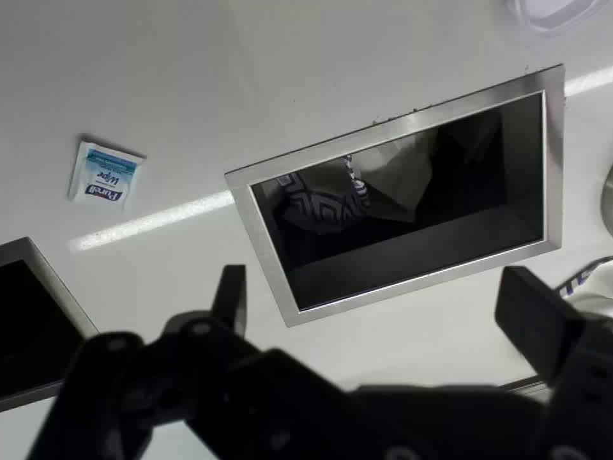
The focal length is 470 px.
Prompt: For this image, determine the depth of the spot at pixel (253, 297).
Response: 0.459 m

Prompt: The spot at pixel (557, 210): more than 0.3 m from the lens or not? Answer yes or no.
Response: Yes

Prompt: Is the spot at pixel (7, 219) more distant from the camera than 0.6 m? Answer yes or no.
Response: No

Prompt: Can you tell how far the spot at pixel (373, 347) is from the camera?
Response: 0.517 m

Prompt: Determine the distance from the spot at pixel (276, 183) to the spot at pixel (557, 210).
Response: 0.314 m

